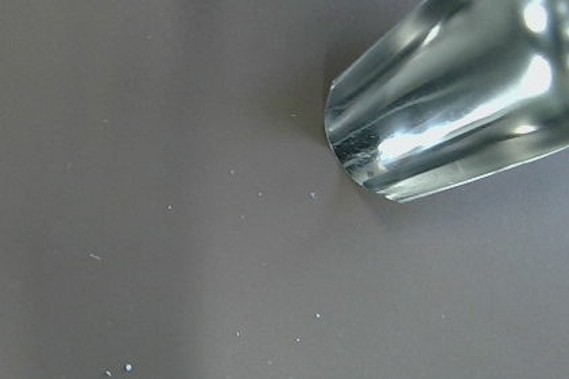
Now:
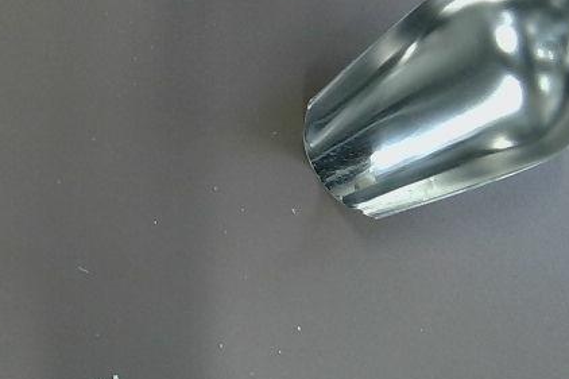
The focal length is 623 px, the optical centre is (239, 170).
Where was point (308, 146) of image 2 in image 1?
[328, 129]
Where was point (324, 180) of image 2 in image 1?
[344, 163]
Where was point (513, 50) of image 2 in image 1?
[541, 30]
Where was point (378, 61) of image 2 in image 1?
[401, 42]
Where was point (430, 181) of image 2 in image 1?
[455, 165]
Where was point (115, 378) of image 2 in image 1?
[128, 367]
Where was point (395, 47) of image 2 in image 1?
[419, 28]
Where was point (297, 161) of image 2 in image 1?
[317, 144]
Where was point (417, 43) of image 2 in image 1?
[441, 25]
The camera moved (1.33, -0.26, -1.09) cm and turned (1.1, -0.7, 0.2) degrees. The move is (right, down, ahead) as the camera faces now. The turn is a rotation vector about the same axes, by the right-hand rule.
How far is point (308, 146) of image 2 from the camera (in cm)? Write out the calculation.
Same point in image 1: (328, 129)
Lens distortion: small
Without the rotation = (328, 129) rotated by (-1.1, 0.7, -0.2) degrees = (336, 141)
Disparity in x = 336 − 308 = 28 px
Pixels from centre = 336 − 239 = 97 px
Depth = (focal length × move right − pixels from centre × move ahead) ÷ disparity = (623 × 1.33 − 97 × (-1.09)) ÷ 28 = (828.59 − (-105.73)) ÷ 28 = 934.32 ÷ 28 = 33.4 cm
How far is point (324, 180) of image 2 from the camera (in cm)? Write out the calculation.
Same point in image 1: (344, 163)
Lens distortion: small
Without the rotation = (344, 163) rotated by (-1.1, 0.7, -0.2) degrees = (352, 175)
Disparity in x = 352 − 324 = 28 px
Pixels from centre = 352 − 239 = 113 px
Depth = (focal length × move right − pixels from centre × move ahead) ÷ disparity = (623 × 1.33 − 113 × (-1.09)) ÷ 28 = (828.59 − (-123.17)) ÷ 28 = 951.76 ÷ 28 = 34.0 cm
